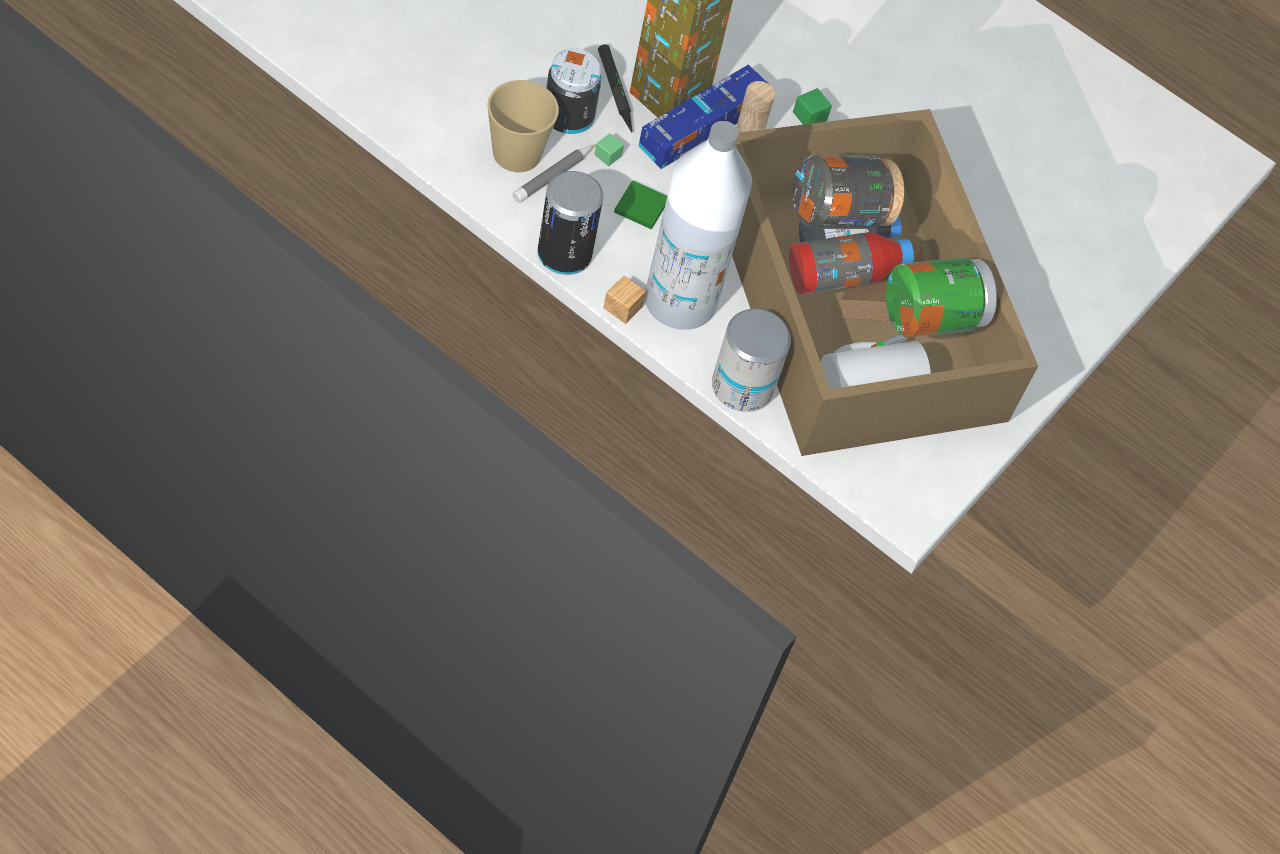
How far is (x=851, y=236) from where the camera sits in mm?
2443

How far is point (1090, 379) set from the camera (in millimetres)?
3403

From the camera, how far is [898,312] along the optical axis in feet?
7.869

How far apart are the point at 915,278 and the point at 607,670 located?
58.1 centimetres

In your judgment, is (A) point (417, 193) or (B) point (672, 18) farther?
(A) point (417, 193)

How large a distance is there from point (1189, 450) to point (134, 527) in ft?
5.417

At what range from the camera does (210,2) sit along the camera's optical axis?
2.638m

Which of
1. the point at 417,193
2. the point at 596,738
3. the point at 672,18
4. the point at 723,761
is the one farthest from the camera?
the point at 417,193

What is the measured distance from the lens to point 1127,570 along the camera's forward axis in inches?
126.76

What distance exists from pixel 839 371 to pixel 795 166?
310 millimetres

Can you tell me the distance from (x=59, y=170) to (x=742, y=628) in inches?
36.98

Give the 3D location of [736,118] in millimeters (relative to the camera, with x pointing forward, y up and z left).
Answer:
(2635, 389, -122)

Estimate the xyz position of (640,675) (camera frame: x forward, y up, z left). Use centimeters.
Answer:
(210.4, -25.0, -0.1)

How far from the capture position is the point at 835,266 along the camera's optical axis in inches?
95.34

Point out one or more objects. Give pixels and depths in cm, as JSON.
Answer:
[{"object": "jar", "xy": [575, 89], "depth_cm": 253.0}, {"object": "cup", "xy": [520, 123], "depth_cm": 257.4}]

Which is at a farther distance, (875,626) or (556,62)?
(875,626)

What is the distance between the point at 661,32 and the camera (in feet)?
8.287

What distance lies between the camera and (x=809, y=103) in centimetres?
264.0
